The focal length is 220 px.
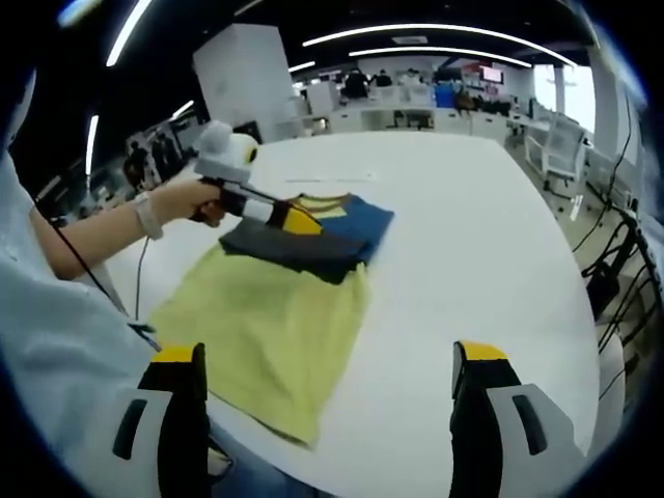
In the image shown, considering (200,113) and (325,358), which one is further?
(200,113)

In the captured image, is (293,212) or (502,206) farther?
(502,206)

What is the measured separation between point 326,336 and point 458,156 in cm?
68.1

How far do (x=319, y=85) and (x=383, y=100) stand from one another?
2.486 feet

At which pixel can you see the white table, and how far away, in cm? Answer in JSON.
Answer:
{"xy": [467, 228], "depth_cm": 32.7}

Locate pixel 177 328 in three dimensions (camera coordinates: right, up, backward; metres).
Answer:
(-0.248, -0.130, -0.285)

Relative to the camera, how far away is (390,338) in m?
0.223

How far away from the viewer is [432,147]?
0.673 meters

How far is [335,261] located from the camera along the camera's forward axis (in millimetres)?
320

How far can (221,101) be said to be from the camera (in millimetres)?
2461

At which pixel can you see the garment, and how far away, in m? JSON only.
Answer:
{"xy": [273, 330], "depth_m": 0.255}

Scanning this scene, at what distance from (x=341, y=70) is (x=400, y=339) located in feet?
18.410

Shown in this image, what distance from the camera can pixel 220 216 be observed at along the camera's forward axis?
0.277 m

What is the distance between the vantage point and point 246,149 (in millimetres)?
248

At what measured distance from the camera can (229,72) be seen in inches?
84.04

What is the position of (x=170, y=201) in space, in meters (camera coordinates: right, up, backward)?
(-0.202, 0.062, -0.225)

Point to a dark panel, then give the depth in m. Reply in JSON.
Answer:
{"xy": [296, 250], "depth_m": 0.367}

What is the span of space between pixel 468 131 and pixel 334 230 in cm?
214.0

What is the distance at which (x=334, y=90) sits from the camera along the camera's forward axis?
2144 mm

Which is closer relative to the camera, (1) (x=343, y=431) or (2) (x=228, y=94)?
(1) (x=343, y=431)
